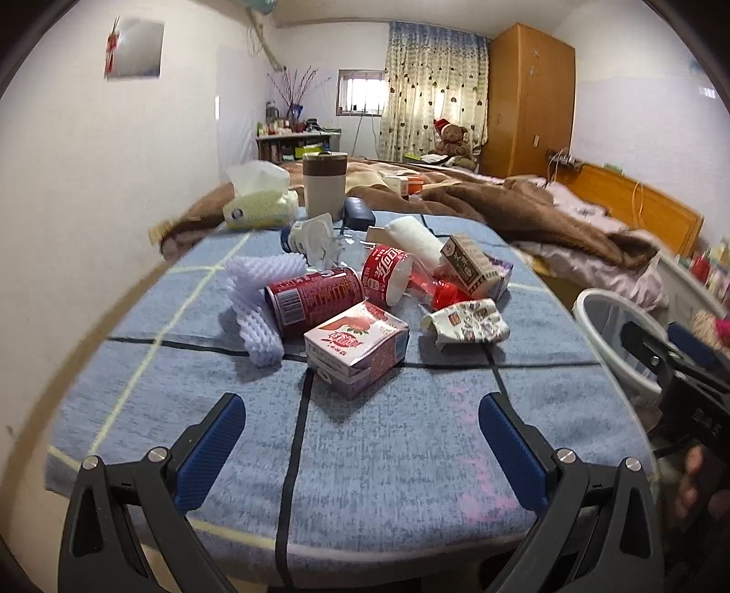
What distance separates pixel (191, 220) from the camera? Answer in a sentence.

From the viewpoint of this photo, pixel (191, 220) is 67.6 cm away.

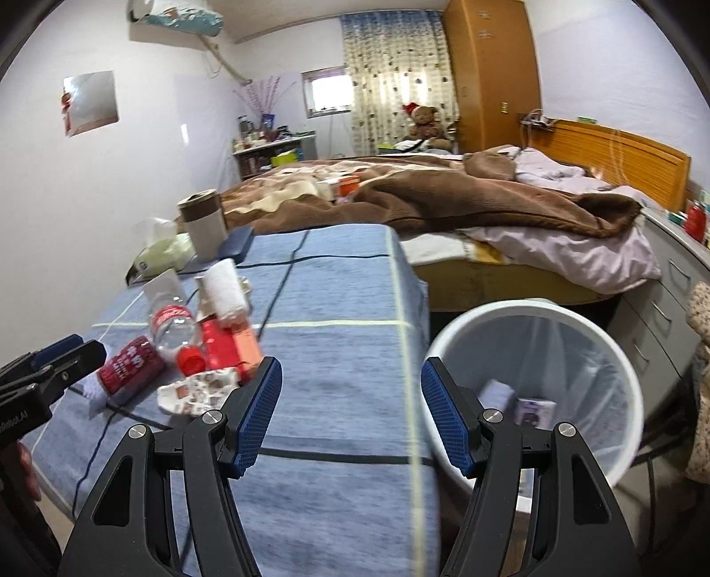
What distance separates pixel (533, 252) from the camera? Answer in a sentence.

From the viewpoint of this photo, pixel (533, 252) is 55.8 cm away.

